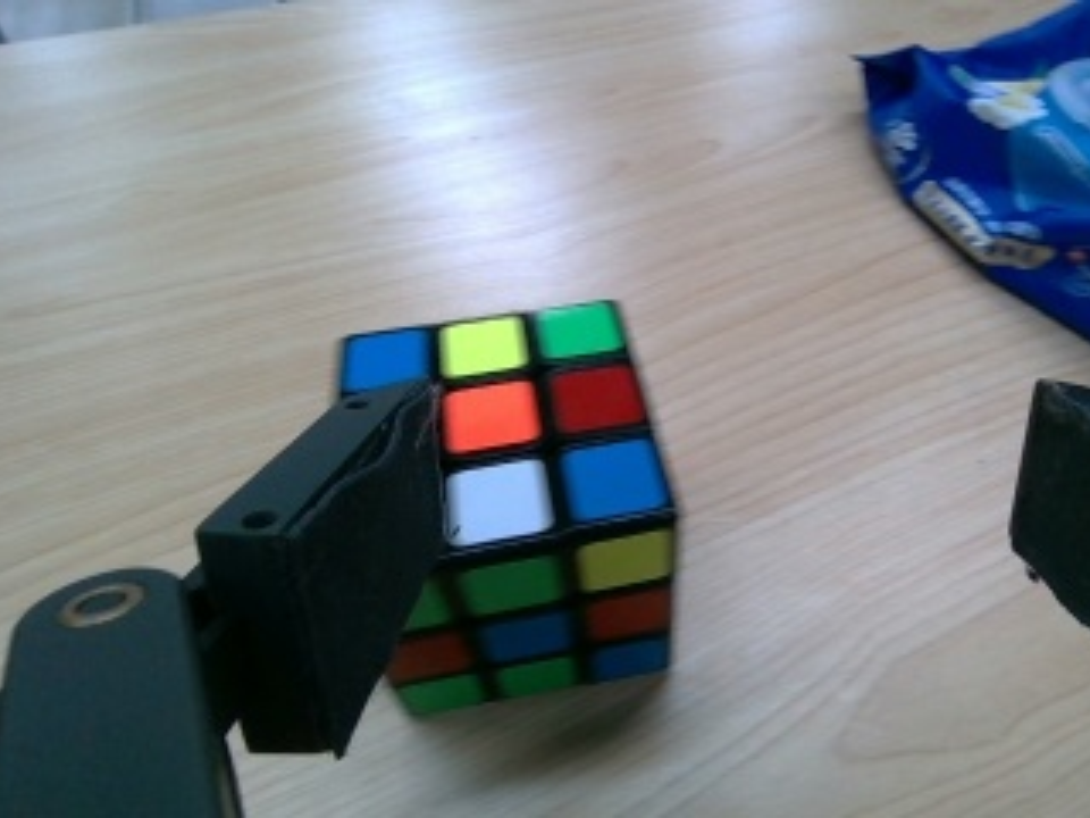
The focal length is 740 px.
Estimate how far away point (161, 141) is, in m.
0.307
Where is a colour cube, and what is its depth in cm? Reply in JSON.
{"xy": [522, 492], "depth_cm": 12.0}
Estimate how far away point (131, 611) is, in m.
0.063
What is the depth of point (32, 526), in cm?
18.1
